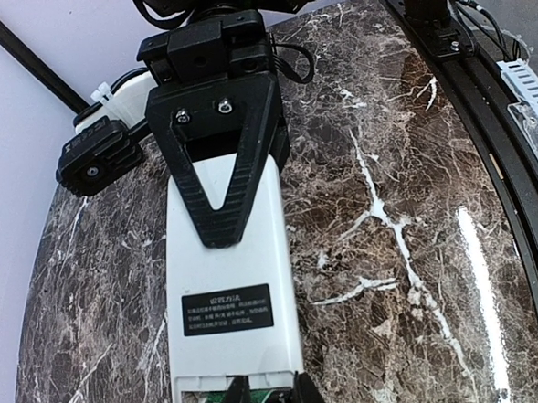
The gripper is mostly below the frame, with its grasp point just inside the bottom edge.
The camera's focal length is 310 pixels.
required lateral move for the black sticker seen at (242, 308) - Left
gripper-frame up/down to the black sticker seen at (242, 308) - Up by 1 cm
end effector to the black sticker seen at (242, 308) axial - 3 cm
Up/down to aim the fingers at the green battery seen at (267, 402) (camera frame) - Down
